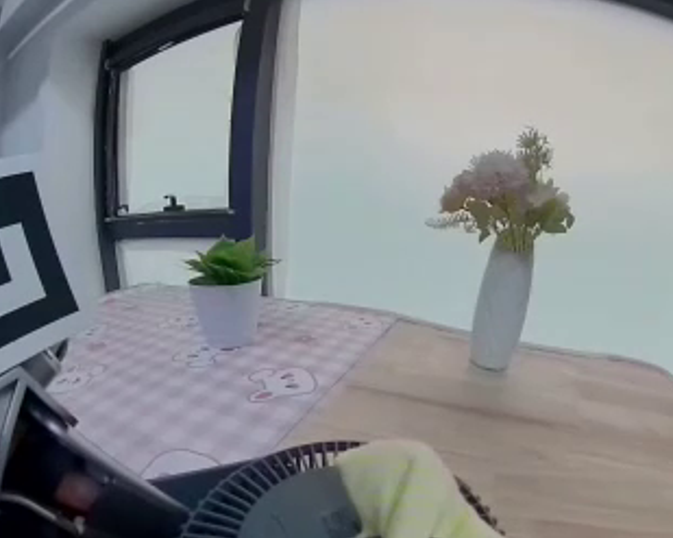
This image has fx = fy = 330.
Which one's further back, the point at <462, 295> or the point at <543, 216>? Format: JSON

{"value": "point at <462, 295>"}

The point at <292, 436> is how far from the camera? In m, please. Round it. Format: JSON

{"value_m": 0.29}

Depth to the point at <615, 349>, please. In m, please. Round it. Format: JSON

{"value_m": 0.80}

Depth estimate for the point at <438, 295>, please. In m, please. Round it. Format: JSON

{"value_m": 1.05}

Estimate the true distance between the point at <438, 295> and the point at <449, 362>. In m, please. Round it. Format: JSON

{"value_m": 0.62}

